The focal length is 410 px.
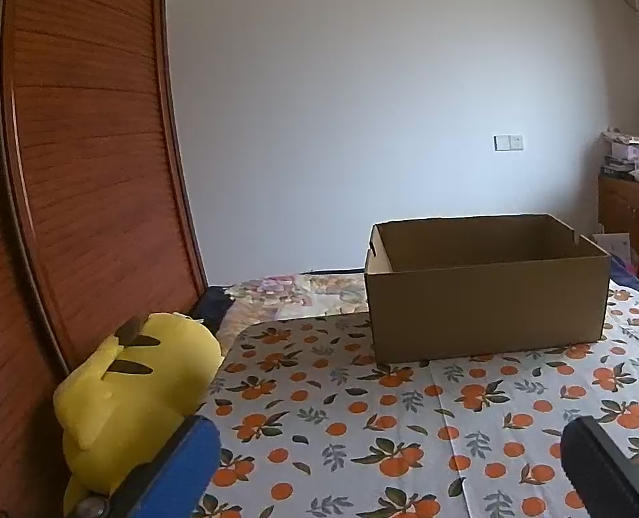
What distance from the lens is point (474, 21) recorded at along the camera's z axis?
6.047ft

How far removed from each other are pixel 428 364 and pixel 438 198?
183.6 centimetres

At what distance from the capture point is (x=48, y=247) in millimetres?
679

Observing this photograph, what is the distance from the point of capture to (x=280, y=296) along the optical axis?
1.384 meters

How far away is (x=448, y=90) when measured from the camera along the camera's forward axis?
1985 mm

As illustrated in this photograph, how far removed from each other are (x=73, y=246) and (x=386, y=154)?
1.713 metres

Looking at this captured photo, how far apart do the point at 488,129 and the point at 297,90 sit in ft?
3.447

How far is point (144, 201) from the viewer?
1077mm

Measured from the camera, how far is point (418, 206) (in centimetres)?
219.9

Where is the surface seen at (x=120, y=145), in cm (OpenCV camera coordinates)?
(-53.5, -30.6, 96.5)

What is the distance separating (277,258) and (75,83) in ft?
5.600

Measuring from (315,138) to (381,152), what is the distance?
14.27 inches

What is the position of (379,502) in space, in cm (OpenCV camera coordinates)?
(4.3, 19.8, 28.8)

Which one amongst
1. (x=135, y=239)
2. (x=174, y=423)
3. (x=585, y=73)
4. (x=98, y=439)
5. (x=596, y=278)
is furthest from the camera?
(x=585, y=73)

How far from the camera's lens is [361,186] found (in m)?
2.205

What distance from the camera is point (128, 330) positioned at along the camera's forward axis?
0.709 meters

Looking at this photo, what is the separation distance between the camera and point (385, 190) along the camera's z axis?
2.193 meters

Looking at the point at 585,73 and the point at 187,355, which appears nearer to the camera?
the point at 187,355

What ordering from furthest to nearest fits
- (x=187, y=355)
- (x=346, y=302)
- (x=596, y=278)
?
(x=346, y=302)
(x=187, y=355)
(x=596, y=278)

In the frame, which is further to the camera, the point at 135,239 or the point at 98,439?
the point at 135,239

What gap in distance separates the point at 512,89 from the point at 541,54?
30.0 centimetres

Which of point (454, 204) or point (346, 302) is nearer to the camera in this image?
point (346, 302)

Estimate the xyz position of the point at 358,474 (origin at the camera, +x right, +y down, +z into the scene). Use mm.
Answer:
(29, 190, 324)
